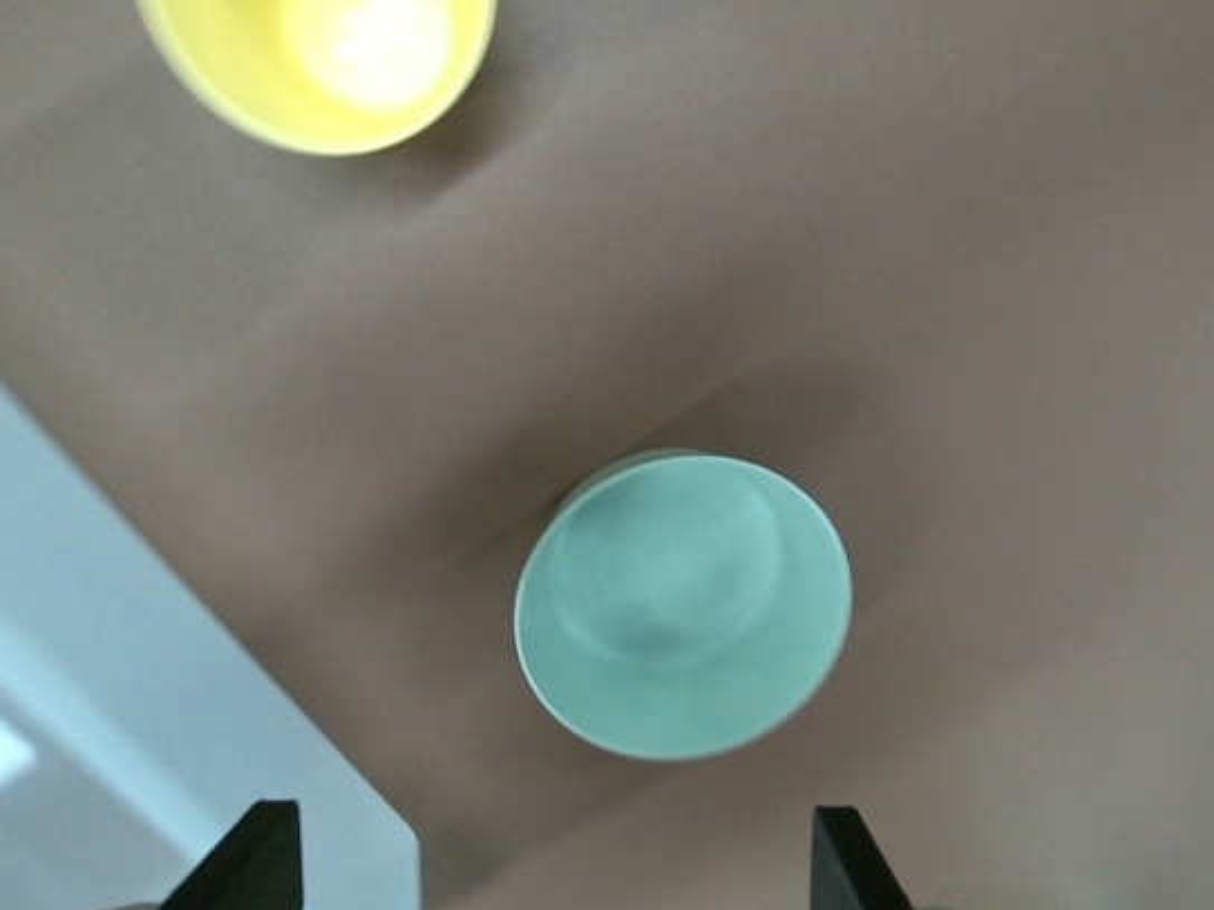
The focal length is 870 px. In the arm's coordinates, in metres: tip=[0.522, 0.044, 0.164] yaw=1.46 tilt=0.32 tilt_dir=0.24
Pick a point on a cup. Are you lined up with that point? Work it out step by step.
Cup: at (311, 39)
Where the gripper would land: (533, 493)
Gap right in the image ≈ -0.056 m
Gap up in the image ≈ 0.150 m
Image right, in the arm's axes = (cos(yaw), sin(yaw)) = (cos(1.46), sin(1.46)) = (0.111, 0.994)
Image up, in the arm's axes = (-sin(yaw), cos(yaw)) = (-0.994, 0.111)
Move = gap right × image right + gap up × image up = -0.056 × (0.111, 0.994) + 0.150 × (-0.994, 0.111) = (-0.155, -0.039) m
New position = tip + move = (0.522, 0.044) + (-0.155, -0.039) = (0.367, 0.005) m
Length of the move = √((-0.155)² + (-0.039)²) = 0.160 m
Lined up (within 0.02 m)? 0.160 ≥ 0.02, so no
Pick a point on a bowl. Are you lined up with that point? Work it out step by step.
Bowl: at (685, 604)
Where the gripper would land: (533, 493)
Gap right in the image ≈ 0.056 m
Gap up in the image ≈ -0.047 m
Image right, in the arm's axes = (cos(yaw), sin(yaw)) = (cos(1.46), sin(1.46)) = (0.111, 0.994)
Image up, in the arm's axes = (-sin(yaw), cos(yaw)) = (-0.994, 0.111)
Move = gap right × image right + gap up × image up = 0.056 × (0.111, 0.994) + (-0.047) × (-0.994, 0.111) = (0.053, 0.050) m
New position = tip + move = (0.522, 0.044) + (0.053, 0.050) = (0.575, 0.094) m
Length of the move = √(0.053² + 0.050²) = 0.073 m
Lined up (within 0.02 m)? 0.073 ≥ 0.02, so no
